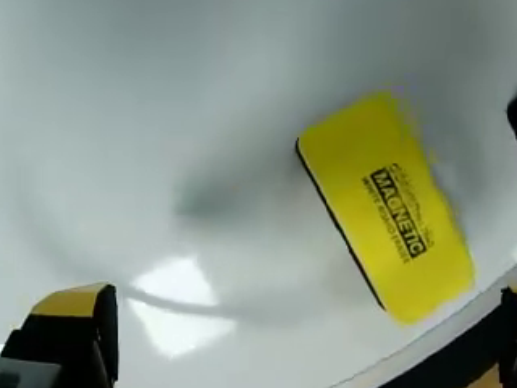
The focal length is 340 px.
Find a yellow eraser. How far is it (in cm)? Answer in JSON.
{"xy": [362, 157], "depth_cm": 15.2}
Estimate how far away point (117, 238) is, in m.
0.159
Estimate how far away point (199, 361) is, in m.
0.157
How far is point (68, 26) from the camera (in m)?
0.166
